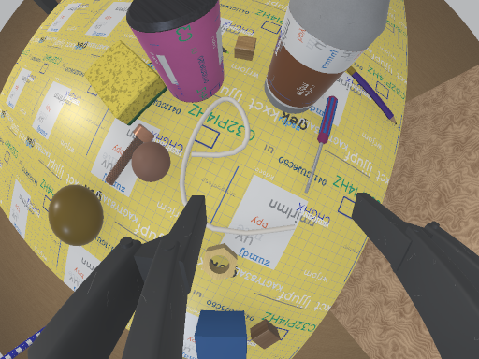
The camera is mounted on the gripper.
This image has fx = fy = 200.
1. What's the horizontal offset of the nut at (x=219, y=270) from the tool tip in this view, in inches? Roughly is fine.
Close to 2 inches to the left.
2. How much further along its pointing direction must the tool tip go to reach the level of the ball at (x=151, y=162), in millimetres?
About 73 millimetres, forward only.
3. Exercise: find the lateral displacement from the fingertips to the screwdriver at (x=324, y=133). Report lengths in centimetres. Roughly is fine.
About 7 centimetres to the right.
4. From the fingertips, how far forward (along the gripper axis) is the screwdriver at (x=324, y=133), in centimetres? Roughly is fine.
11 centimetres more.
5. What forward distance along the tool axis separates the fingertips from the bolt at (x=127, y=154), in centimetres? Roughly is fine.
Roughly 10 centimetres.
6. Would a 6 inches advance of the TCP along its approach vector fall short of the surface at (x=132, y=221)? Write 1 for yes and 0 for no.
0
